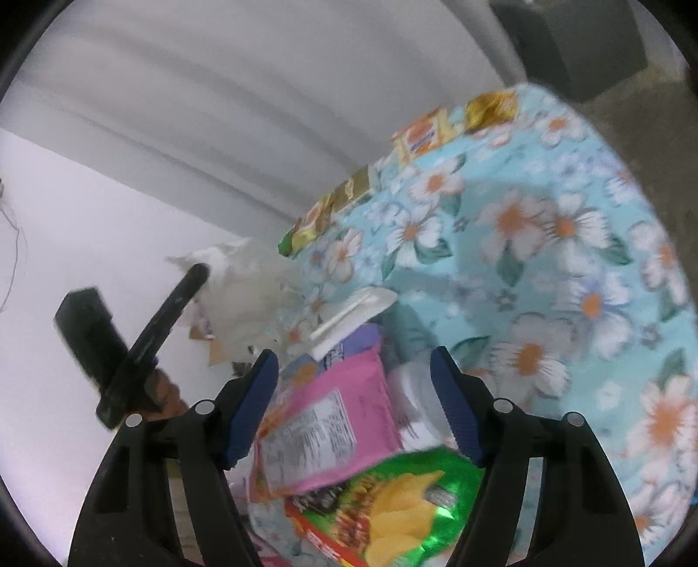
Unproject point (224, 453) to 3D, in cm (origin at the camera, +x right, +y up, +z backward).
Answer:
(-3.6, -4.6, -5.9)

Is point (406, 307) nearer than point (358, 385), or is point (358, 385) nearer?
point (358, 385)

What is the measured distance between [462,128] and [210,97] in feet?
3.367

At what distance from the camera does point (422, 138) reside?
0.317 metres

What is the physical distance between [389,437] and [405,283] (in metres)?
0.155

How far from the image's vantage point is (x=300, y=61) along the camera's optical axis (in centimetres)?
69.4

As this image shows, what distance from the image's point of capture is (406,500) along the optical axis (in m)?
0.159

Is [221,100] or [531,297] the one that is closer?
[531,297]

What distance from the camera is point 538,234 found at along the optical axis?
175 mm

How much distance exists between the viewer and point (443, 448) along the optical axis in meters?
0.175

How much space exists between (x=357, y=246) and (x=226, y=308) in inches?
7.06

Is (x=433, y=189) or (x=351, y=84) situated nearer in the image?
(x=433, y=189)

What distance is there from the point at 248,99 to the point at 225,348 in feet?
3.302

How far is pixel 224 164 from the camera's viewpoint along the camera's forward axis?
1.026 m

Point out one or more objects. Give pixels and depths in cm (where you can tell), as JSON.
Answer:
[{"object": "green chip bag", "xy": [393, 510], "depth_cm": 15.8}, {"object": "white folded paper", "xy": [354, 312]}, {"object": "pink packet", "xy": [336, 415], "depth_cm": 18.1}]

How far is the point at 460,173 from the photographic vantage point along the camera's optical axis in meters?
0.251

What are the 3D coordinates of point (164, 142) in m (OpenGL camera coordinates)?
(-0.850, 0.654, -0.856)

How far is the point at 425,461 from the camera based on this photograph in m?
0.175
